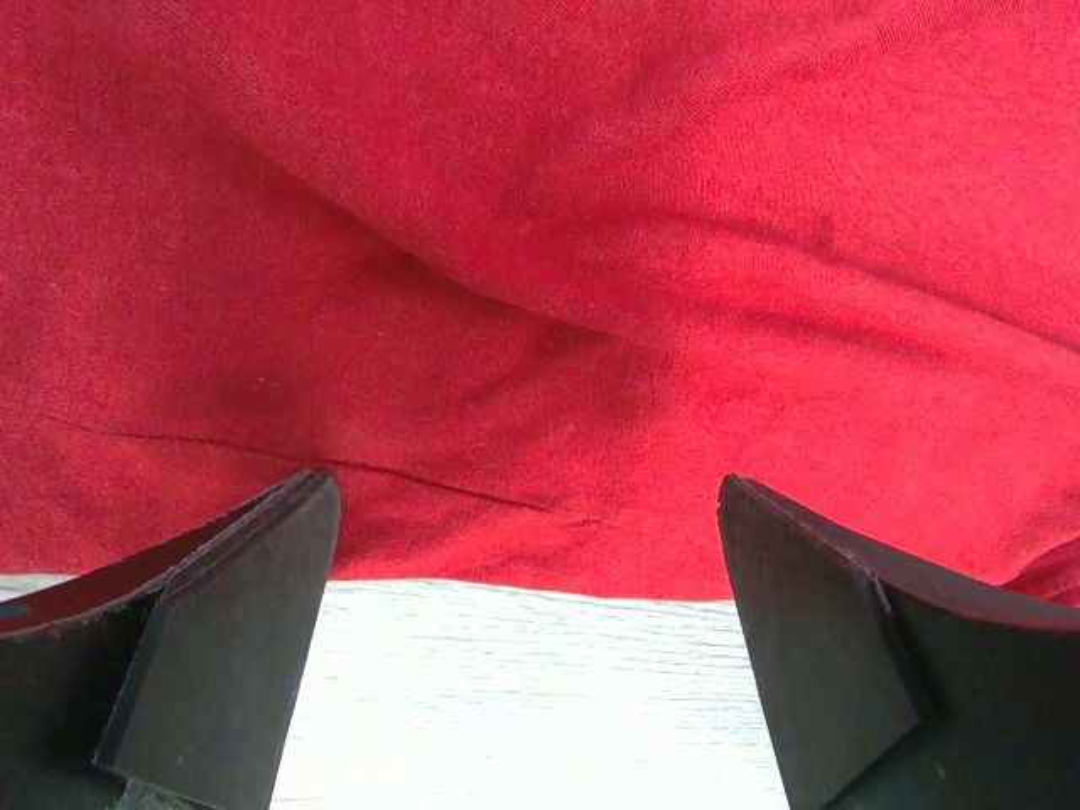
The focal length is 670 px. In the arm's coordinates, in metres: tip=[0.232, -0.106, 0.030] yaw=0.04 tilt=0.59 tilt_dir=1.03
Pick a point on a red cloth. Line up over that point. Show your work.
Red cloth: pixel (537, 265)
Spot straight below the gripper: (502, 455)
Offset right in the image ≈ 0.008 m
Offset up in the image ≈ 0.047 m
Image right, in the arm's axes = (cos(yaw), sin(yaw)) = (cos(0.04), sin(0.04)) = (0.999, 0.040)
Image up, in the arm's axes = (-sin(yaw), cos(yaw)) = (-0.040, 0.999)
Move = offset right × image right + offset up × image up = 0.008 × (0.999, 0.040) + 0.047 × (-0.040, 0.999) = (0.006, 0.047) m
Target = tip + move = (0.232, -0.106) + (0.006, 0.047) = (0.238, -0.059) m
Distance to move = √(0.006² + 0.047²) = 0.047 m
Lined up already (within 0.02 m)? 0.047 ≥ 0.02, so no
